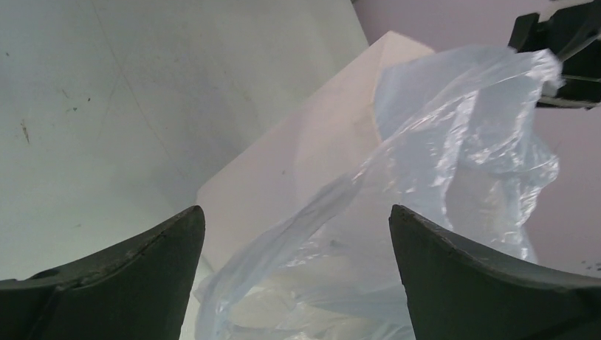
how far away is the surface at (524, 43) from the camera in this shot
Roughly is fine. Tell me briefly.
It's 13 inches away.

Which is nearer to the camera, would you say: the surface at (424, 170) or the surface at (183, 331)? Tell me briefly.
Pretty sure it's the surface at (424, 170).

How far into the scene is the surface at (40, 51), counting from the camera? Roughly is fine. Tell me briefly.
About 13 inches from the camera.

How far away from the viewer does the surface at (250, 141) sit? Roughly is fine. Tell me briefly.
Depth: 19 inches.

Compare the depth of the surface at (179, 250) and the surface at (108, 38). Which is farther? Tell me briefly.
It would be the surface at (108, 38).

Checking: how far is the surface at (250, 141) from the surface at (108, 38)? Roughly is fine. Tell me briefly.
About 9 inches, straight-line.

How far is the surface at (40, 51) located from the surface at (183, 331)? Roughly is fine. Tell me briefly.
That's roughly 13 inches.

